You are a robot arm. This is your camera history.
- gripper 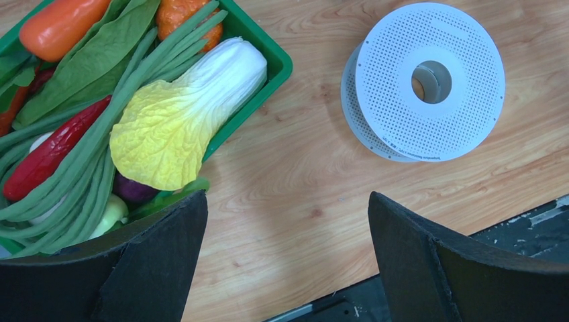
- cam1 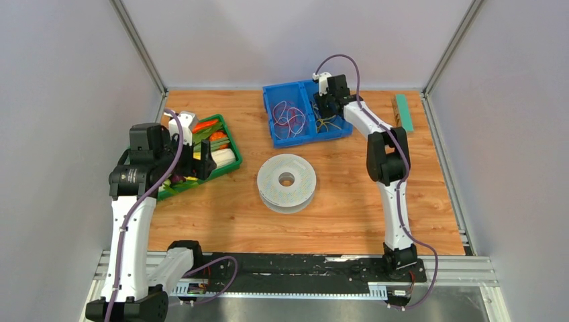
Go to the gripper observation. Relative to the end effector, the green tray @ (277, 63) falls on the left.
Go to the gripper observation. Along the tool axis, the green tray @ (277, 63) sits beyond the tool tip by 0.234 metres.
